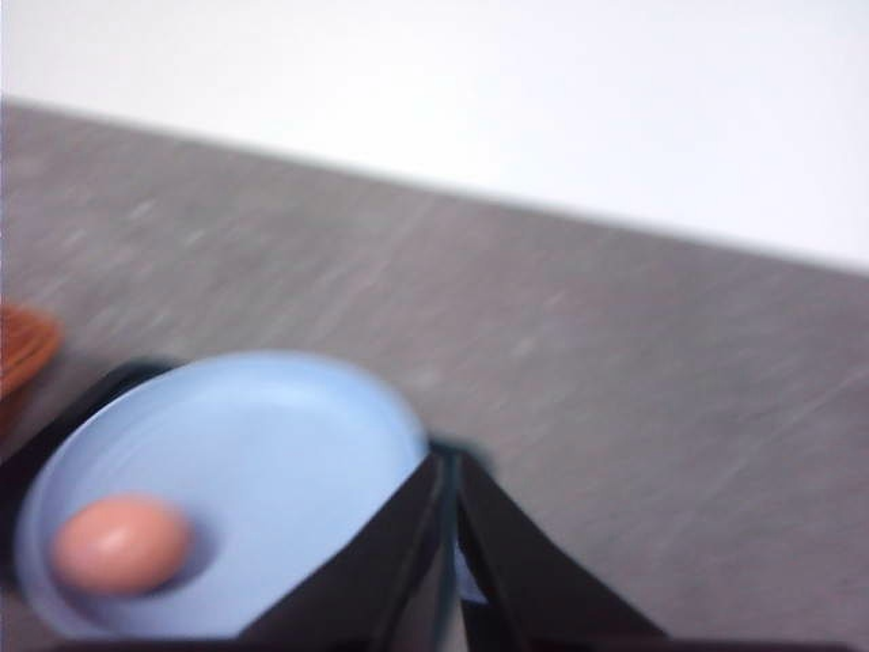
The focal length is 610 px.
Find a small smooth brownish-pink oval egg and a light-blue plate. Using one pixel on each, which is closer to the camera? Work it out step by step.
Small smooth brownish-pink oval egg: at (125, 544), depth ≈ 27.7 cm
Light-blue plate: at (279, 448), depth ≈ 37.8 cm
Comparison: 27.7 < 37.8
Closer: small smooth brownish-pink oval egg
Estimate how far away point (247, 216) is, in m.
0.640
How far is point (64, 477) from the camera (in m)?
0.329
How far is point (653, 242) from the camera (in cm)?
67.7
